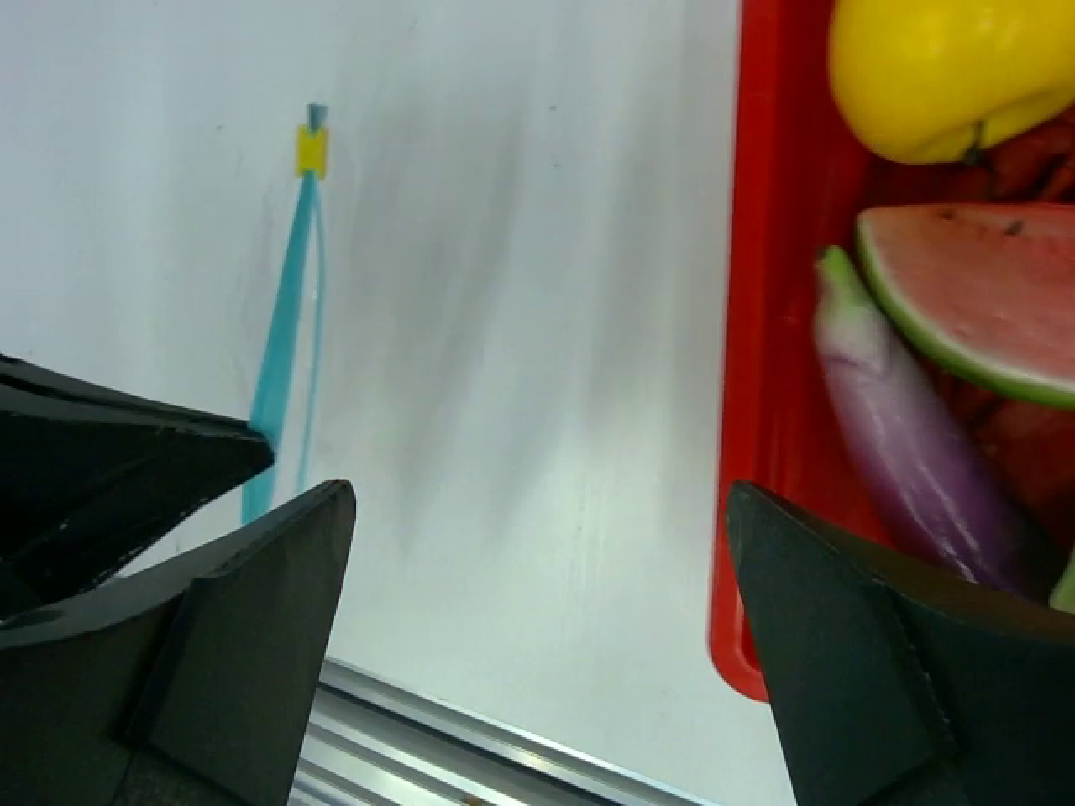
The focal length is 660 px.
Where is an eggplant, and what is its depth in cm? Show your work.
Location: (916, 437)
Endpoints: (863, 477), (951, 415)
Size in pixels = √((951 - 863)² + (477 - 415)²) = 108 px
True size ≈ 3.7 cm
Distance from the camera = focal length · true size / size in pixels = 660 · 3.7 / 108 = 22.6 cm
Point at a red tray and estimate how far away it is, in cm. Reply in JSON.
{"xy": [748, 336], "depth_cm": 23.0}
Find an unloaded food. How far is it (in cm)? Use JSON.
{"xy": [983, 294], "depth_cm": 20.4}
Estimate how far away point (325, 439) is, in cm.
41.8
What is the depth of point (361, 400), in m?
0.403
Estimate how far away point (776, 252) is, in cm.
22.8
